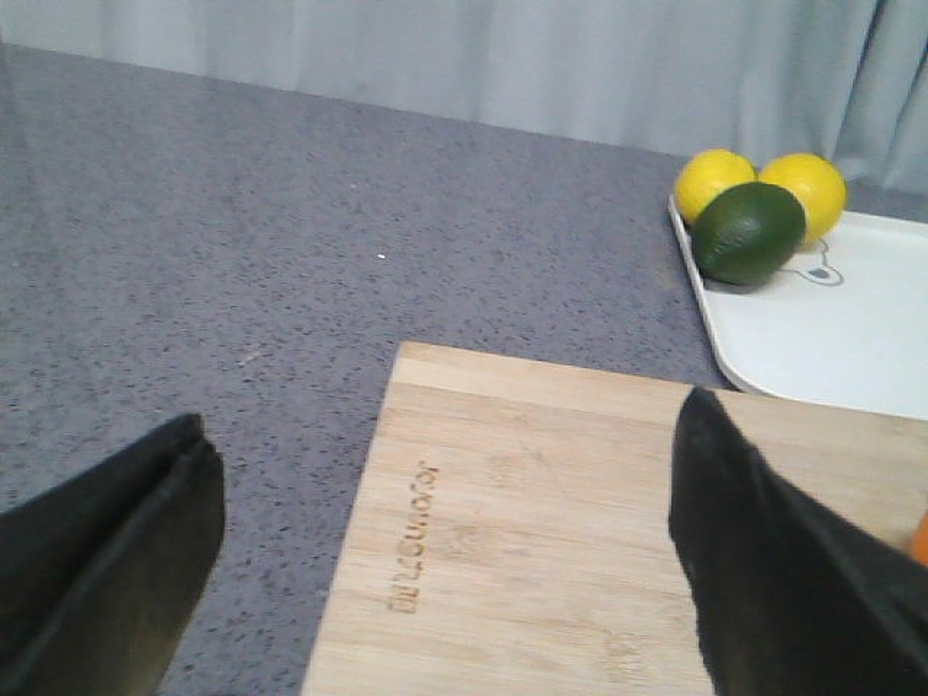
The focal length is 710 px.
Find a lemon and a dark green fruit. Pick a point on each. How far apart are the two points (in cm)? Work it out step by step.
Lemon: at (714, 170), depth ≈ 53.8 cm
Dark green fruit: at (748, 231), depth ≈ 46.5 cm
Gap in the image plane ≈ 5.5 cm
Depth gap = 53.8 − 46.5 = 7.3 cm
Straight-line distance = √(gap in the image plane² + depth gap²) = √(5.5² + 7.3²) = 9.1 cm
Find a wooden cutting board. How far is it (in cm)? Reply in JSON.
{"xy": [508, 566], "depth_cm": 27.5}
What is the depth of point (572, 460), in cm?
32.5
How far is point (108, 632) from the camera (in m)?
0.074
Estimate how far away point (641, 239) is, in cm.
54.8
